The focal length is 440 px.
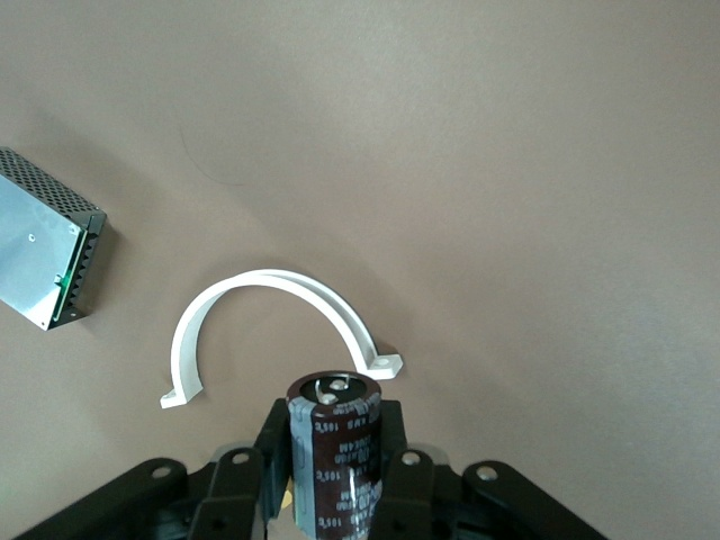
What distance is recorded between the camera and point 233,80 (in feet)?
1.00

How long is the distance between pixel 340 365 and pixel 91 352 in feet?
0.76

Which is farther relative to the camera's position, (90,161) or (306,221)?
(90,161)

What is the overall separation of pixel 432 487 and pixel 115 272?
345 millimetres

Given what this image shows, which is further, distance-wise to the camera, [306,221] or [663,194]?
[306,221]

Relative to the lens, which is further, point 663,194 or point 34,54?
point 34,54

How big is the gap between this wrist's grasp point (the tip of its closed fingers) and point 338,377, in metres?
0.03

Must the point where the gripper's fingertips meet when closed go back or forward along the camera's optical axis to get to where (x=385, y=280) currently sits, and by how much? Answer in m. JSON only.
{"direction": "forward", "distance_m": 0.145}

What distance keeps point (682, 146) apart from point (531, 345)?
0.15 m

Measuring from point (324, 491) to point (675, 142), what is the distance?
0.27 meters

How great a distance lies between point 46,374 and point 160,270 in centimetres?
17.3

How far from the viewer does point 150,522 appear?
0.10 m

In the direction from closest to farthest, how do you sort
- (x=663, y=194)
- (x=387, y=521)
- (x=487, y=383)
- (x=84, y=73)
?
(x=387, y=521)
(x=663, y=194)
(x=487, y=383)
(x=84, y=73)

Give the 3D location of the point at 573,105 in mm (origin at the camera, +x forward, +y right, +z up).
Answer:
(259, 125, 102)

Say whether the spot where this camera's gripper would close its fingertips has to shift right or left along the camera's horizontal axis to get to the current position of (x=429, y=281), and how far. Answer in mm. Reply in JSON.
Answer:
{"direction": "right", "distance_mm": 56}

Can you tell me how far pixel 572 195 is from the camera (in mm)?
269

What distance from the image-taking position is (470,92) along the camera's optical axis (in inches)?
10.65

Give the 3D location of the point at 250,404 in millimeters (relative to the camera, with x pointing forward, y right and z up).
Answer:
(359, -93, -107)

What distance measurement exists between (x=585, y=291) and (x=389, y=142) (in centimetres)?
16.0

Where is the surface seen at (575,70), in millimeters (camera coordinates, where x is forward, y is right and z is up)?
(255, 125, 121)

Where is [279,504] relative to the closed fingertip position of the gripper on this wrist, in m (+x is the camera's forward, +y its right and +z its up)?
(-0.032, -0.015, -0.008)

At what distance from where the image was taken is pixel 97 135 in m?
0.34

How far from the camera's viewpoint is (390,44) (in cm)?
27.5

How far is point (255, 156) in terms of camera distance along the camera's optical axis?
0.31 metres

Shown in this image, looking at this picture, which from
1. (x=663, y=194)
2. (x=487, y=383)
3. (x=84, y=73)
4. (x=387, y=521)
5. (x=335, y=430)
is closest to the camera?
(x=387, y=521)

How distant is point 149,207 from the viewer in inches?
13.43

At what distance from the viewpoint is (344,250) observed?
311 millimetres
